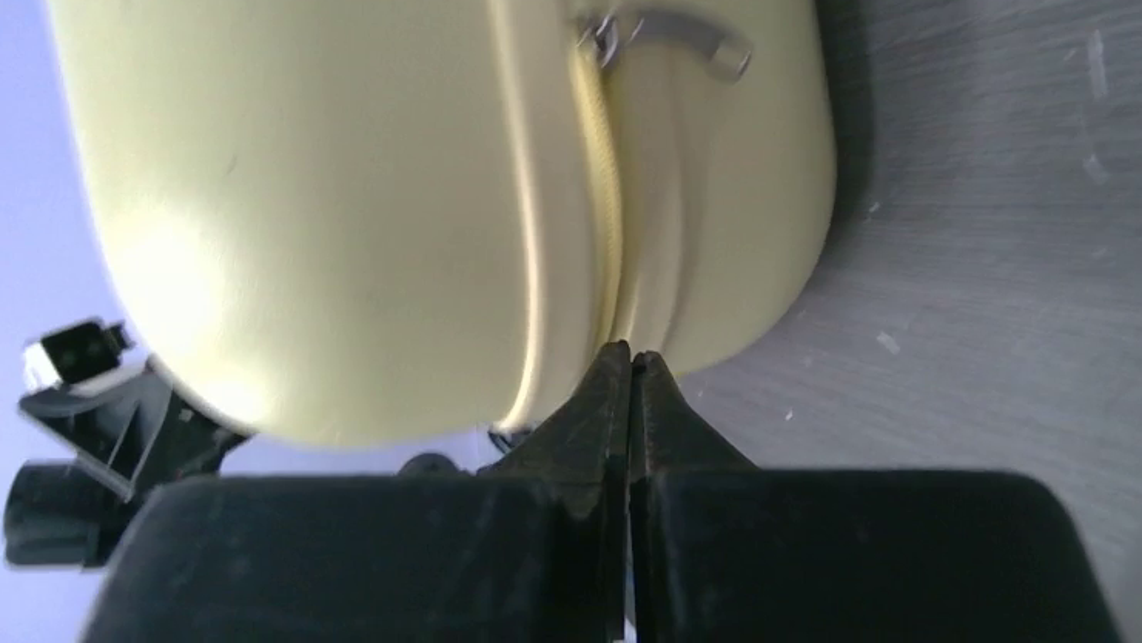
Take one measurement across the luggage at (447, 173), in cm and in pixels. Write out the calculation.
Actual size ≈ 20.1 cm
Opposite edges: (82, 173), (832, 173)
Size in the image = 832 − 82 = 750 px
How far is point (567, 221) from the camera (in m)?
0.159
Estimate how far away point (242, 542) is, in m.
0.032
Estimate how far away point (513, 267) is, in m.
0.160
